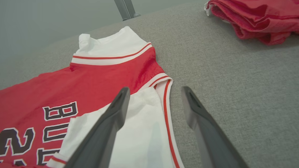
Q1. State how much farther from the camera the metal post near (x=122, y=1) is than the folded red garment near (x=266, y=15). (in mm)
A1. It's 402 millimetres farther away.

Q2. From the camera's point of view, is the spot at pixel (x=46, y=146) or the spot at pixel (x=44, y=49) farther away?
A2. Farther: the spot at pixel (x=44, y=49)

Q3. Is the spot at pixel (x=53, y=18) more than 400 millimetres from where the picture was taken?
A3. yep

